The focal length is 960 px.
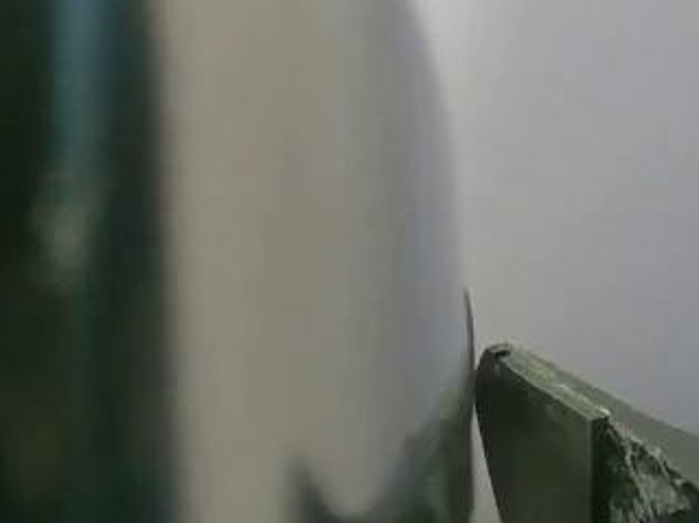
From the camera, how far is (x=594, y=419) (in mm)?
111

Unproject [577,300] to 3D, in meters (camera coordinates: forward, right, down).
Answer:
(0.830, 0.186, 0.033)

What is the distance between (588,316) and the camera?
32.89 inches

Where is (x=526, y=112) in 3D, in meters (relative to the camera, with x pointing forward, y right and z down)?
(0.776, 0.136, -0.117)

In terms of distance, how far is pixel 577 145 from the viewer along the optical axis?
794 mm

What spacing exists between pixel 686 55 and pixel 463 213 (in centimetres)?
21.6

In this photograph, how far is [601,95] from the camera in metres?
0.788

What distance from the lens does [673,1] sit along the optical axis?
783mm

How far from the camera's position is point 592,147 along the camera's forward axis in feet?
2.619

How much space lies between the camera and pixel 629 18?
778mm

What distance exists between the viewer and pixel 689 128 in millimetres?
815

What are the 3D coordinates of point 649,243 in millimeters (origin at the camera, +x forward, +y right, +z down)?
(833, 245, -15)

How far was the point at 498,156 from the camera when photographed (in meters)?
0.780
